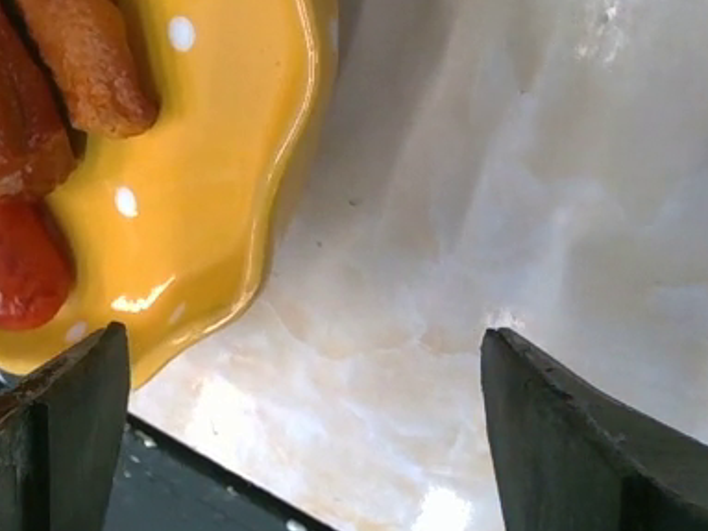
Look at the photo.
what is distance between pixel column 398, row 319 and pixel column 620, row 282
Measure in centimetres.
5.4 centimetres

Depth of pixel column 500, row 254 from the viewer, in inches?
7.2 inches

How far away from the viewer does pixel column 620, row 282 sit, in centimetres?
17.4 centimetres

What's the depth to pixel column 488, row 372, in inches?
5.7 inches

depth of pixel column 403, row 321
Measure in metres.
0.199 metres

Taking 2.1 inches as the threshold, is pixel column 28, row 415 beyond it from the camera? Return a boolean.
true

